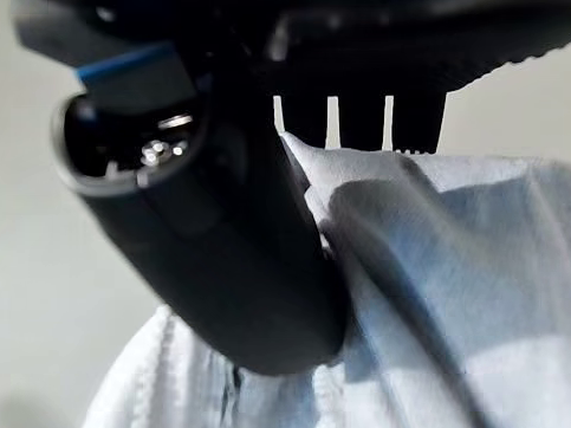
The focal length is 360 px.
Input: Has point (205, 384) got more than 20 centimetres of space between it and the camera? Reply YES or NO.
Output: NO.
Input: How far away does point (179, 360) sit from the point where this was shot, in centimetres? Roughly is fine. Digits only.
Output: 8
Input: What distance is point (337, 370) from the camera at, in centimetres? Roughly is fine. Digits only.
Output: 8
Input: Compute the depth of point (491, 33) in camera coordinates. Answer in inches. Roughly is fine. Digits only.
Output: 2
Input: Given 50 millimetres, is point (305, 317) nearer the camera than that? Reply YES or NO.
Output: NO.
